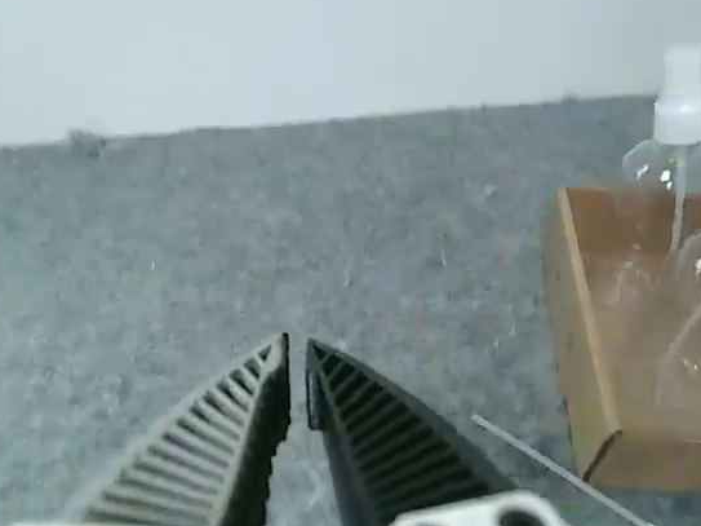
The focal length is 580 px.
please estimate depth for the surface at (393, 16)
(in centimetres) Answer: From the viewpoint of this photo, the surface at (393, 16) is 38.4 cm away.
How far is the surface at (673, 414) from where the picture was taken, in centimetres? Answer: The surface at (673, 414) sits 25.6 cm from the camera.
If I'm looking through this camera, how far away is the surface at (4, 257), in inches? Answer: Seen from the camera, the surface at (4, 257) lies at a depth of 13.7 in.
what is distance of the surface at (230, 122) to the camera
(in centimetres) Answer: From where the picture was taken, the surface at (230, 122) is about 43.8 cm away.
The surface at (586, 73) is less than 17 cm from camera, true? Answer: nope
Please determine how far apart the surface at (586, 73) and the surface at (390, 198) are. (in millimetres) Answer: The distance of the surface at (586, 73) from the surface at (390, 198) is about 183 mm.
